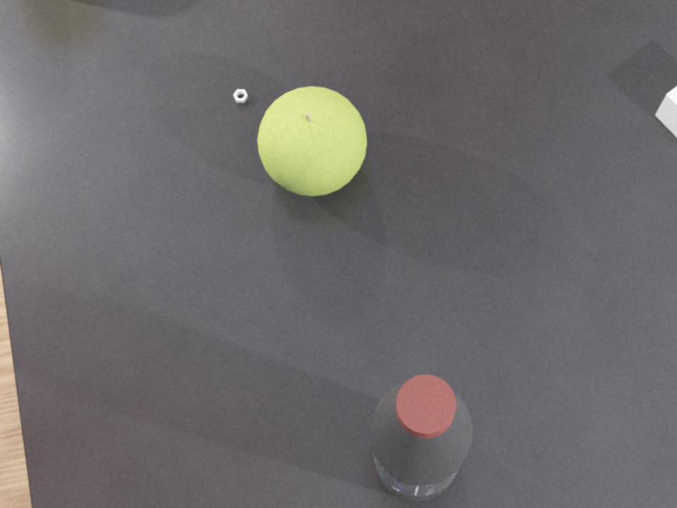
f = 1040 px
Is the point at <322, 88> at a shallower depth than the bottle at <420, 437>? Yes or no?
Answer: No
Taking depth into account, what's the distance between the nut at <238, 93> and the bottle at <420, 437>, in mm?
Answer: Approximately 394 millimetres
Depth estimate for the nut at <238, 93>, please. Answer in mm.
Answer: Approximately 836 millimetres
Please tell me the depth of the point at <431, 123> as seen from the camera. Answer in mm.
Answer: Approximately 822 millimetres
